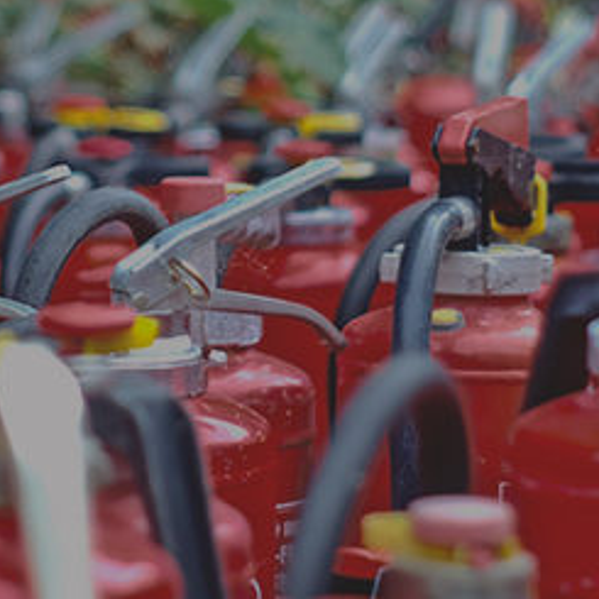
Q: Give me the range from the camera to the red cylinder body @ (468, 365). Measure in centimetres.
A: 155 cm
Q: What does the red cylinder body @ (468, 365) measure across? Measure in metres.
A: 0.14 m
